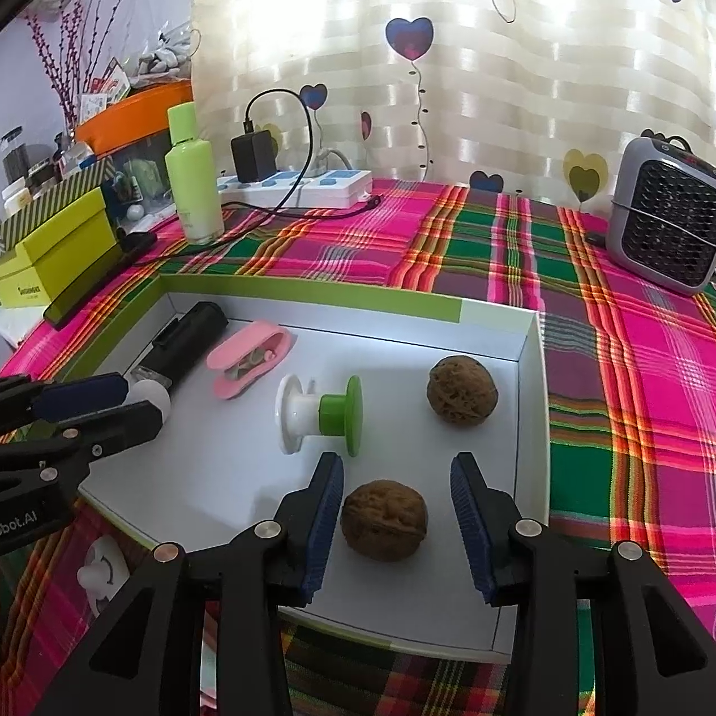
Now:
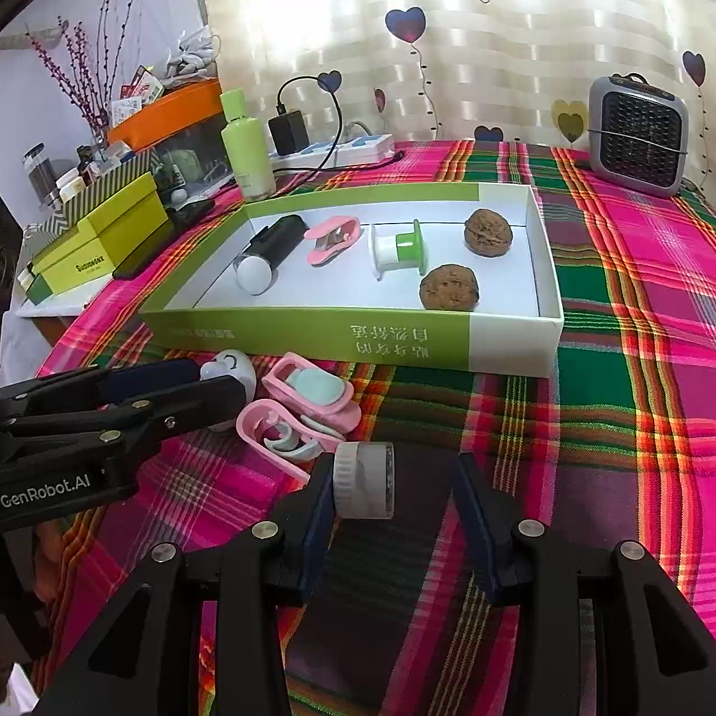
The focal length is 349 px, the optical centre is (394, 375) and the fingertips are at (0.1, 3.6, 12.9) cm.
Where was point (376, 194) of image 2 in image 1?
[314, 292]
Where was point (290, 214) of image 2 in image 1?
[210, 299]
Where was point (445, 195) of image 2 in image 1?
[411, 307]
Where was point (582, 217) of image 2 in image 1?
[593, 342]
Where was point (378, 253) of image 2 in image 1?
[290, 422]
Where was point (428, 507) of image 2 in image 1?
out of view
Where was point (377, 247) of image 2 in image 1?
[289, 413]
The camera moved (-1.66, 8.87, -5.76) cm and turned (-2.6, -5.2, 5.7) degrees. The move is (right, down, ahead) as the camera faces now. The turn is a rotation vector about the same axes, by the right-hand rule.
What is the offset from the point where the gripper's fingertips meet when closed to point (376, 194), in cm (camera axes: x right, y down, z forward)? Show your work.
Match in image 1: (314, 292)
Lens distortion: too large to triangulate
Estimated depth ≈ 23.9 cm
Right of the camera ≈ -1.4 cm
Down from the camera ≈ -13.7 cm
Offset = (right, down, depth) − fingertips = (-1.4, -13.7, 23.9) − (0.1, 3.6, 12.9) = (-1.5, -17.3, 11.0) cm
Between the fingers? no
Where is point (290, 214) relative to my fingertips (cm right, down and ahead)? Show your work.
Match in image 1: (210, 299)
Lens distortion: too large to triangulate
Estimated depth ≈ 26.5 cm
Right of the camera ≈ -8.9 cm
Down from the camera ≈ -13.7 cm
Offset = (right, down, depth) − fingertips = (-8.9, -13.7, 26.5) − (0.1, 3.6, 12.9) = (-9.0, -17.3, 13.6) cm
Between the fingers? no
